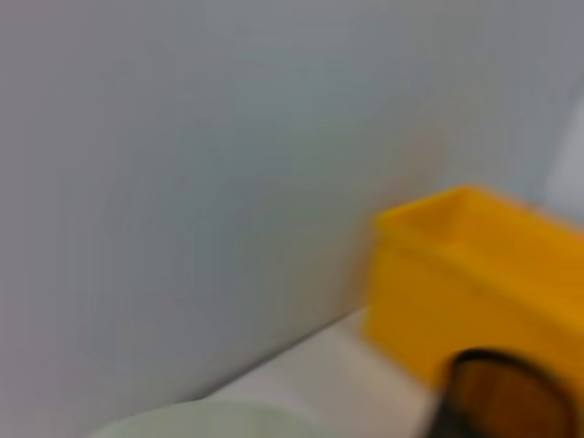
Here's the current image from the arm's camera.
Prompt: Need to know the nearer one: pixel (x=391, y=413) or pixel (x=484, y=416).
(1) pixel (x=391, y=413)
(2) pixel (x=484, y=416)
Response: 2

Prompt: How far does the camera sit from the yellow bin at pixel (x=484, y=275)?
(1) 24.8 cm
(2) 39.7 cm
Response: 2

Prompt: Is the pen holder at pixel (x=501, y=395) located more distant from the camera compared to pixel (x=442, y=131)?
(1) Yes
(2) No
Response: 2

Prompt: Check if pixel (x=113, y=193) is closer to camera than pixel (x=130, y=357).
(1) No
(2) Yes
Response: 2

